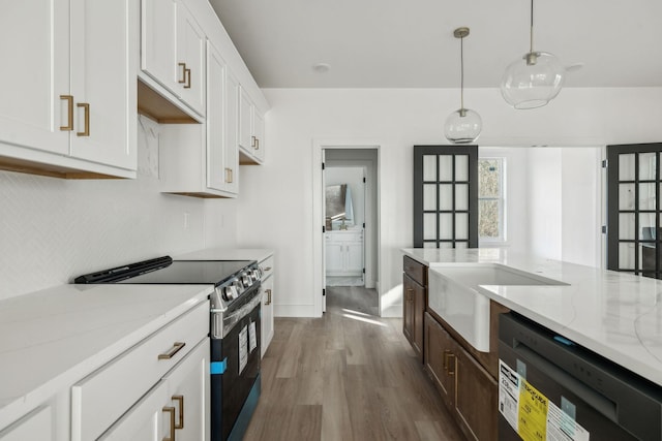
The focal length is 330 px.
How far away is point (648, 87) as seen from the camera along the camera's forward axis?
4.04m

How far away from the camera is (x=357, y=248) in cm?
666

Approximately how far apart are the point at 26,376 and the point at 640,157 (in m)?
5.50

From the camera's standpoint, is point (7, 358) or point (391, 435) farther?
point (391, 435)

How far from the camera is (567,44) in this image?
3.04 metres

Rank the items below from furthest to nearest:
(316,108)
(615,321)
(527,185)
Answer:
1. (527,185)
2. (316,108)
3. (615,321)

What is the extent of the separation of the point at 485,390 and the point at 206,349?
1.19m

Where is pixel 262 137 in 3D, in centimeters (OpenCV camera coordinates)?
(-78, -94, 375)

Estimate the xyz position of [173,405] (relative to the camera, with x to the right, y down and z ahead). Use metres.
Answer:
(-0.53, 0.62, 1.11)

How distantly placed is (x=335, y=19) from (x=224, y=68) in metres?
0.97

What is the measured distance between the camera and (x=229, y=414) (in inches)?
60.9

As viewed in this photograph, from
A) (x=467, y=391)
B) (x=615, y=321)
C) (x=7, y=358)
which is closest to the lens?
(x=7, y=358)

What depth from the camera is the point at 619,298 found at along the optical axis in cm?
119

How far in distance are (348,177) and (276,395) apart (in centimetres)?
519

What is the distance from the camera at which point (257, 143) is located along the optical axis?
3473 millimetres

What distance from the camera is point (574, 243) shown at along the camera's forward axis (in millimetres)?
4945

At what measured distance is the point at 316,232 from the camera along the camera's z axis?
4027mm

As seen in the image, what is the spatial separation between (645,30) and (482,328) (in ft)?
10.7

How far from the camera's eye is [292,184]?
404 cm

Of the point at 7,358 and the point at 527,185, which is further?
the point at 527,185

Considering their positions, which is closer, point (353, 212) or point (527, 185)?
point (527, 185)

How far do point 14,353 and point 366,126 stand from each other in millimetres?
3776

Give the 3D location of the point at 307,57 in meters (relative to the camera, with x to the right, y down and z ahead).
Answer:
(-0.23, -1.60, 3.25)
